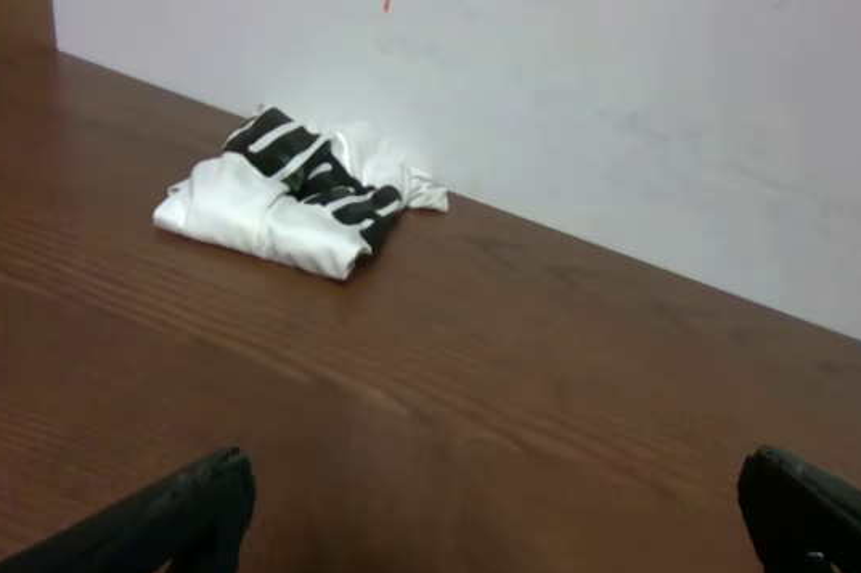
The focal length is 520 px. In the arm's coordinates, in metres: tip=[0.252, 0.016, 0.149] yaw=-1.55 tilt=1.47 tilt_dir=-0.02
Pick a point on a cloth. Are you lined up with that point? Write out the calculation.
Cloth: pixel (297, 199)
Spot straight below the gripper: below the image
Error right in the image ≈ -0.125 m
Error up in the image ≈ 0.335 m
Image right, in the arm's axes = (cos(yaw), sin(yaw)) = (cos(-1.55), sin(-1.55)) = (0.021, -1.000)
Image up, in the arm's axes = (-sin(yaw), cos(yaw)) = (1.000, 0.021)
Move = error right × image right + error up × image up = -0.125 × (0.021, -1.000) + 0.335 × (1.000, 0.021) = (0.332, 0.132) m
Goal = tip + move = (0.252, 0.016) + (0.332, 0.132) = (0.584, 0.148) m
Length of the move = √(0.332² + 0.132²) = 0.357 m
Lined up (within 0.02 m)? 0.357 ≥ 0.02, so no
